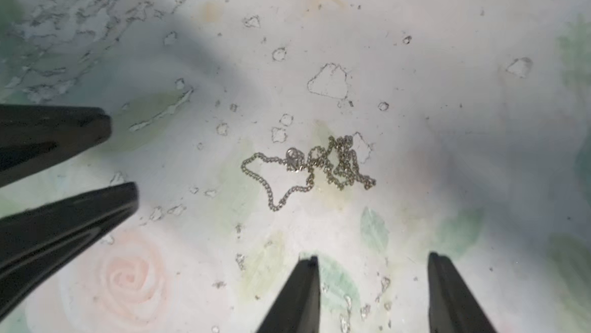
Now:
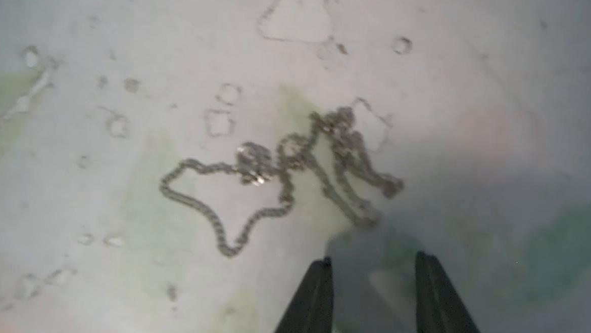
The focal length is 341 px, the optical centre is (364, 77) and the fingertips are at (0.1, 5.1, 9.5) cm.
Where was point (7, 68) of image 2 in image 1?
[166, 88]
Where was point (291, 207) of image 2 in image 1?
[311, 187]
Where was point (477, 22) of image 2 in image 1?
[425, 99]
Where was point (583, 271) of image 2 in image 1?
[469, 246]
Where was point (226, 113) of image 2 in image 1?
[283, 130]
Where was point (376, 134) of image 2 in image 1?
[364, 153]
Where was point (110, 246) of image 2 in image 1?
[207, 196]
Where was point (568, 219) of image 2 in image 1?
[463, 215]
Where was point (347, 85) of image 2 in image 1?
[351, 124]
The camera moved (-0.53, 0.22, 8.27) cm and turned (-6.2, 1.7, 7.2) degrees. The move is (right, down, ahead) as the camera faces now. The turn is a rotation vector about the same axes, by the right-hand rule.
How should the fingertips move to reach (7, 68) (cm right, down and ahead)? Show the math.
Match in image 1: (166, 88)
Lens distortion: small
Corrected for the turn = (166, 88) rotated by (6.2, -1.7, -7.2) degrees = (153, 77)
Shift in x = 153 − 7 = 146 px
Pixels from centre = 153 − 364 = -211 px
Depth = (focal length × move right − pixels from centre × move ahead) / shift = (341 × (-0.53) − (-211) × 8.27) / 146 = (-180.73 − (-1744.97)) / 146 = 1564.24 / 146 = 10.7 cm
Right of the camera = (x − centre x) × depth / focal length = (7 − 364) × 10.7 / 341 = -11.2 cm
Down from the camera = (y − centre y) × depth / focal length = (68 − 77) × 10.7 / 341 = -0.3 cm
Offset = (right, down, depth) − fingertips = (-11.2, -0.3, 10.7) − (0.1, 5.1, 9.5) = (-11.3, -5.4, 1.2) cm
If I closed now, would that point be between the fingertips? no
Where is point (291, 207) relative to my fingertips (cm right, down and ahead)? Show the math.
Match in image 1: (311, 187)
Lens distortion: small, but non-square pixels can throw off triangulation
Depth by eye ≈ 9.9 cm
Right of the camera ≈ -2.1 cm
Down from the camera ≈ 3.5 cm
Offset = (right, down, depth) − fingertips = (-2.1, 3.5, 9.9) − (0.1, 5.1, 9.5) = (-2.2, -1.6, 0.4) cm
If I closed now, would that point be between the fingertips? maybe
